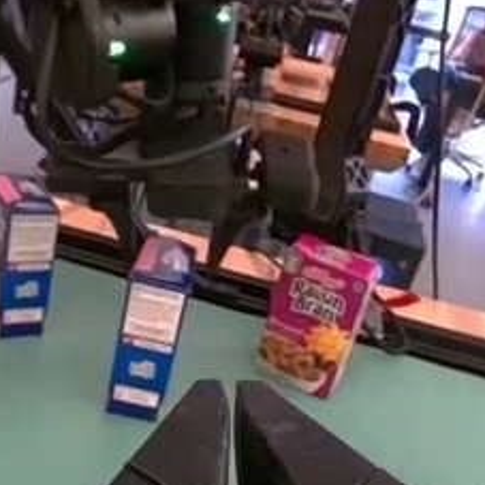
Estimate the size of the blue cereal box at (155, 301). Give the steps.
Physical size ≈ 13.6 cm
Edge pixels: (130, 416), (170, 239)
Size in pixels = √((170 - 130)² + (416 - 239)²) = 181 px
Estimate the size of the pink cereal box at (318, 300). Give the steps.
Physical size ≈ 12.3 cm
Edge pixels: (288, 380), (338, 249)
Size in pixels = √((338 - 288)² + (380 - 249)²) = 140 px
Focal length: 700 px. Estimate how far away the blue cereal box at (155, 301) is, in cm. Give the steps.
Distance = focal length · physical size / size in pixels = 700 · 13.6 / 181 = 52.6 cm
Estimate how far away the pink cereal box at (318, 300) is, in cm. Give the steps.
Distance = focal length · physical size / size in pixels = 700 · 12.3 / 140 = 61.5 cm
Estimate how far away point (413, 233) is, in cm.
213.3
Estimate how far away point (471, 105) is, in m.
3.75
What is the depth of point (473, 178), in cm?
431.1
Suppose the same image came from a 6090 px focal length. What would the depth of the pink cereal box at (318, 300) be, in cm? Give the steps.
Distance = focal length · physical size / size in pixels = 6090 · 12.3 / 140 = 535.0 cm
